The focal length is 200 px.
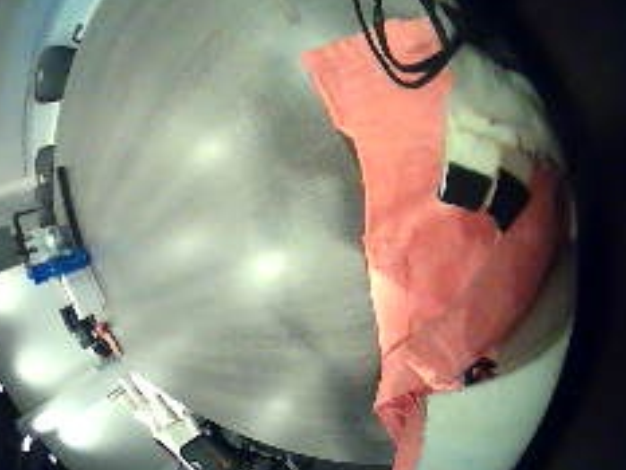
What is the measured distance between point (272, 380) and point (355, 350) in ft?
0.440

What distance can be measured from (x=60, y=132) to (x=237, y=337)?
988 mm

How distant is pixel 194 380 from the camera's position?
31.5 centimetres

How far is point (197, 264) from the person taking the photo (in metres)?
0.230

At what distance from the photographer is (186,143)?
0.192 m

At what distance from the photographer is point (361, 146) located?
0.456ft

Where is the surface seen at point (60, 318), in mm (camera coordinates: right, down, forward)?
(-4948, 1710, 1612)

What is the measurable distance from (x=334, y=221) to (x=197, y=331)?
0.275 meters

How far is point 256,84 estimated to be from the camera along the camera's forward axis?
16.2 centimetres

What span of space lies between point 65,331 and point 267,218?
213.01 inches

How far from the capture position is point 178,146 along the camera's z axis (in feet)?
0.644

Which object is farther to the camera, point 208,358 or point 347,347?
point 208,358

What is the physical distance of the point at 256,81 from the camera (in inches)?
6.33

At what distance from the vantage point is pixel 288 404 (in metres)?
0.243

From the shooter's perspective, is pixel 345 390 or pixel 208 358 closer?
pixel 345 390

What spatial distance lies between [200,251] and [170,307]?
158 mm

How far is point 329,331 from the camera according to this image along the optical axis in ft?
0.658

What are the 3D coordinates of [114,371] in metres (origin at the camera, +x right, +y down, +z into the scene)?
(-3.655, 2.837, 2.042)

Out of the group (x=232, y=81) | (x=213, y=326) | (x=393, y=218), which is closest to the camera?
(x=393, y=218)

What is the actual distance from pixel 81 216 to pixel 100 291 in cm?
27.8

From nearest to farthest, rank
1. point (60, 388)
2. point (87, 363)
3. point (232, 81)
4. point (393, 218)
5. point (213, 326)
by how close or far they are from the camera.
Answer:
point (393, 218), point (232, 81), point (213, 326), point (60, 388), point (87, 363)

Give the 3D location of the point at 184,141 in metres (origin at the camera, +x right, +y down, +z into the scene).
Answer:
(-0.139, -0.118, 0.193)

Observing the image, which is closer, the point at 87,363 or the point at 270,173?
the point at 270,173
